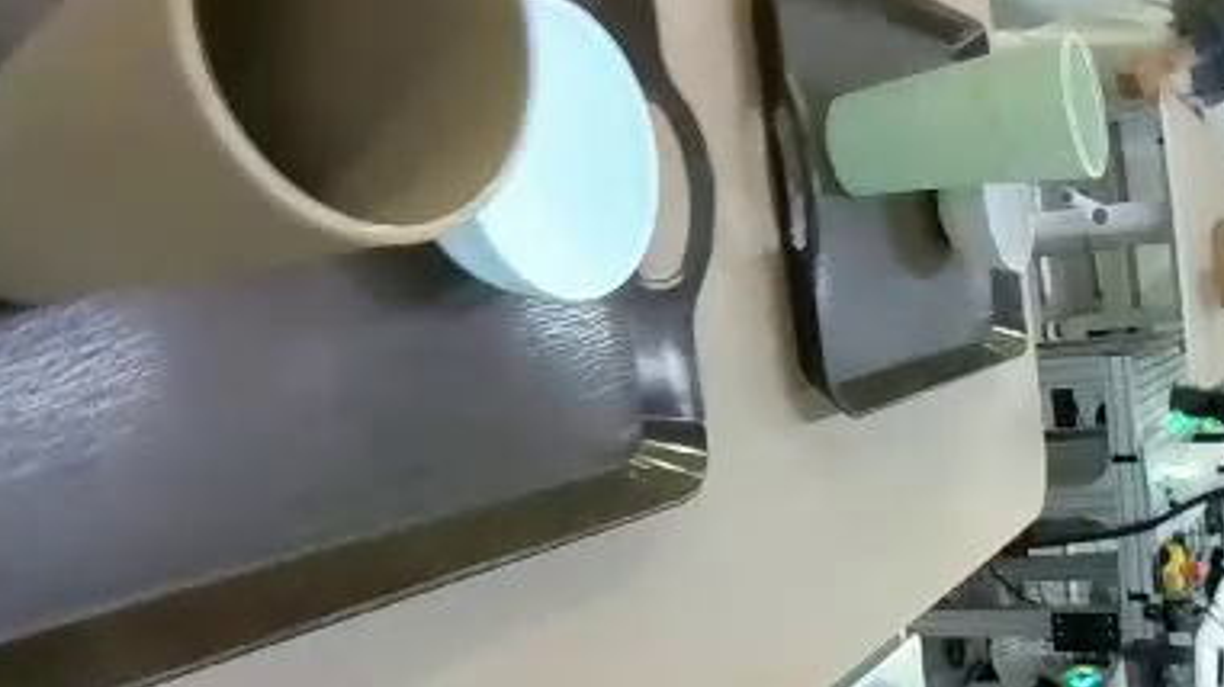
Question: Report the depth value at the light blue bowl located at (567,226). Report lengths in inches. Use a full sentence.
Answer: Measured from the camera, the light blue bowl located at (567,226) is 15.8 in away.

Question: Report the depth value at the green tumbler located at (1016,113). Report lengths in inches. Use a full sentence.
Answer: Measured from the camera, the green tumbler located at (1016,113) is 24.6 in away.

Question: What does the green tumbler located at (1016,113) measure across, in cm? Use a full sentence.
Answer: The green tumbler located at (1016,113) is roughly 7.3 cm across.

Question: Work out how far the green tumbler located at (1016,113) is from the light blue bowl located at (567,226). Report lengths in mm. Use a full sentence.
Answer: The real-world distance between the green tumbler located at (1016,113) and the light blue bowl located at (567,226) is approximately 330 mm.

